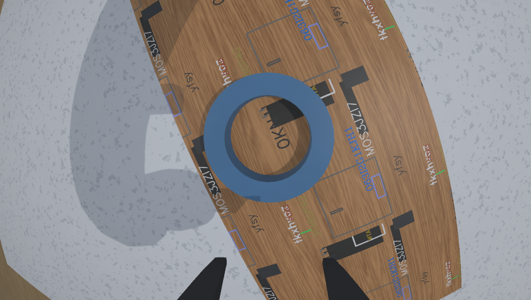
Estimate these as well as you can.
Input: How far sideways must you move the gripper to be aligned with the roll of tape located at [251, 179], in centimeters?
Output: left by 2.1 cm
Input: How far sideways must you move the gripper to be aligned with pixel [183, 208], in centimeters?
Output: left by 9.9 cm
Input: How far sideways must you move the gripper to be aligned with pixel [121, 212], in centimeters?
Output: left by 18.7 cm
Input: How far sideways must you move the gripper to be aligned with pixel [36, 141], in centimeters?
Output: left by 35.2 cm
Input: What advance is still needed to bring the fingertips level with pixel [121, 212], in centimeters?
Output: 13.5 cm
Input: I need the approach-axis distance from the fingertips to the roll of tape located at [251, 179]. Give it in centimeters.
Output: 10.6 cm
